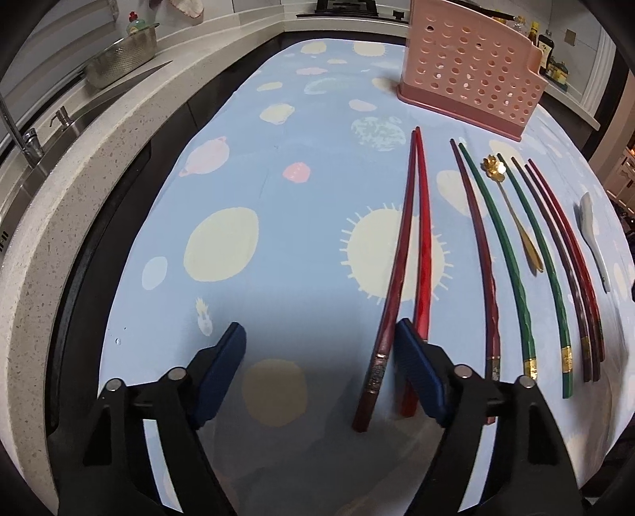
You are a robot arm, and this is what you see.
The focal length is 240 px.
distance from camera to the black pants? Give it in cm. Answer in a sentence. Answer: I don't see the black pants anywhere in the frame.
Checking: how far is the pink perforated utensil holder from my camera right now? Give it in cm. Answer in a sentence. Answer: The depth at the pink perforated utensil holder is 18.1 cm.
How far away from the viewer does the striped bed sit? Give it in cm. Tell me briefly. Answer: I can't see the striped bed here.
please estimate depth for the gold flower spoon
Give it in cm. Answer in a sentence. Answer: The distance between the lens and the gold flower spoon is 15.7 cm.
